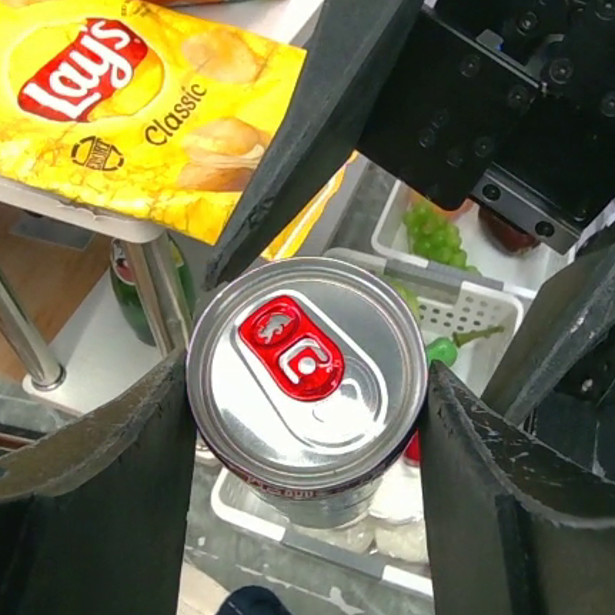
Input: If one arm comes in from the left edge of the photo and another from the right, which arm is farther from the snack bag at <114, 99>, right or left?
Output: right
Input: Which half of the photo would you search to find the snack bag at <114, 99>, right or left?
Output: left
